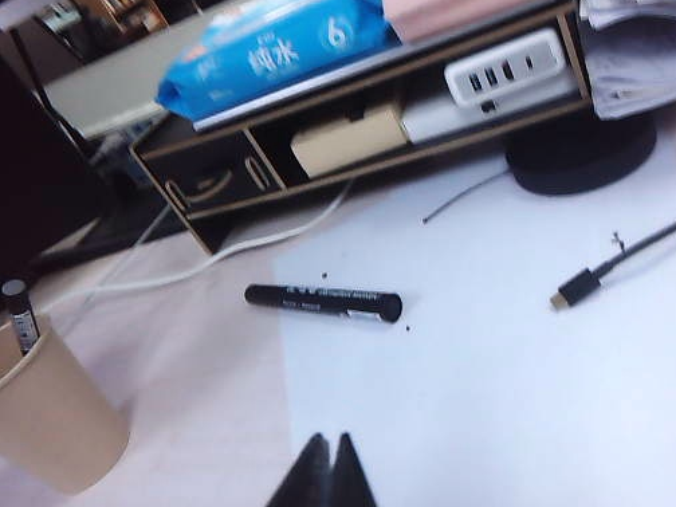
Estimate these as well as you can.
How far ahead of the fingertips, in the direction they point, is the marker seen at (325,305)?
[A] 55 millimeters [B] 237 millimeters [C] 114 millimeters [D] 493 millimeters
[B] 237 millimeters
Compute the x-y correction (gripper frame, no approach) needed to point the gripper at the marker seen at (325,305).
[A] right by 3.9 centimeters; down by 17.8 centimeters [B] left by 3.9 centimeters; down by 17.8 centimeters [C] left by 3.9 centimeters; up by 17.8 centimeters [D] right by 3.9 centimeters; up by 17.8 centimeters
[B] left by 3.9 centimeters; down by 17.8 centimeters
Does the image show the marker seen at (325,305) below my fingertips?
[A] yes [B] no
[B] no
